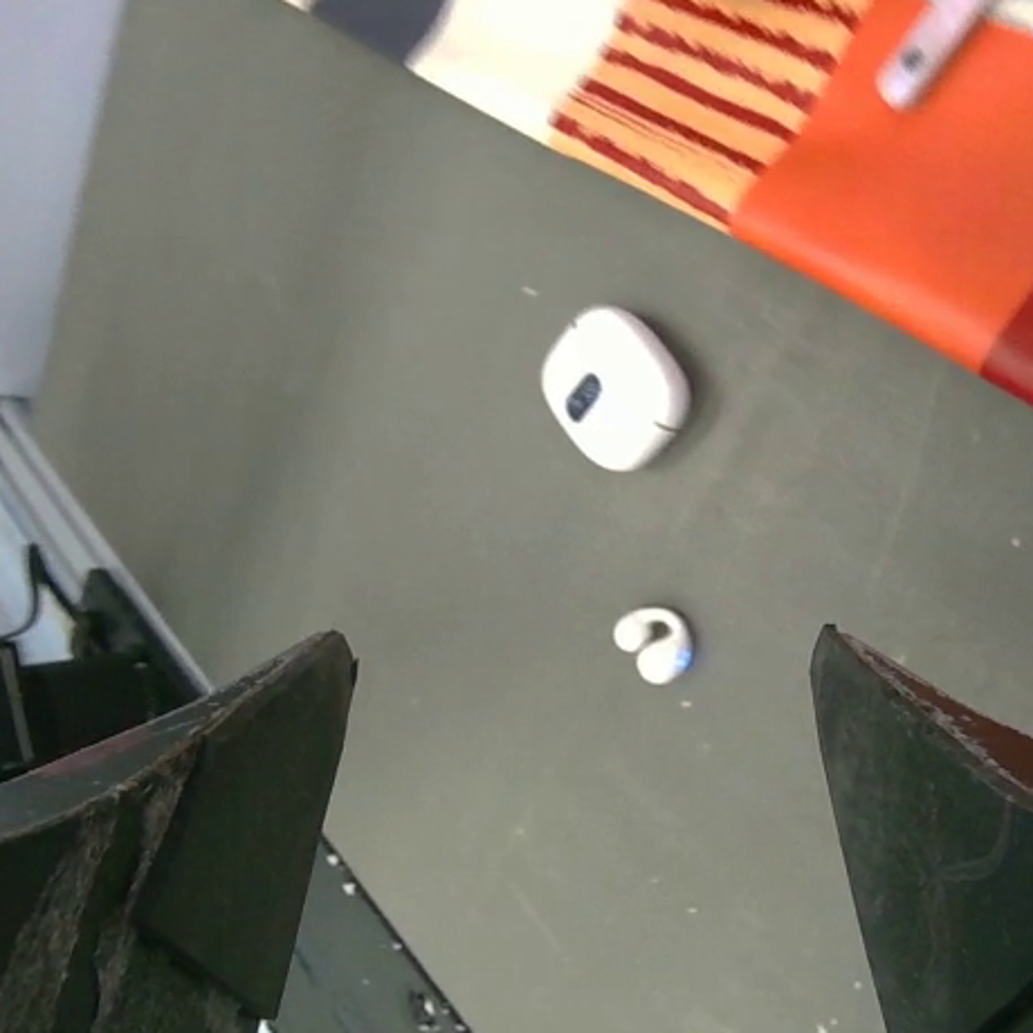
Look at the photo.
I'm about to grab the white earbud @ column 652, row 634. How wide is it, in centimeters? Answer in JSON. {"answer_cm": 2.7}
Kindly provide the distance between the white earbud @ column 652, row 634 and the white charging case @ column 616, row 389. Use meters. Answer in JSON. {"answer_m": 0.087}
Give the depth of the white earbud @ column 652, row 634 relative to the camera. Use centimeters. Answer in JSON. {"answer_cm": 31.4}
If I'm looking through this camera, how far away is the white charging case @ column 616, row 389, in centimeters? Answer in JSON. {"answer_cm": 29.5}
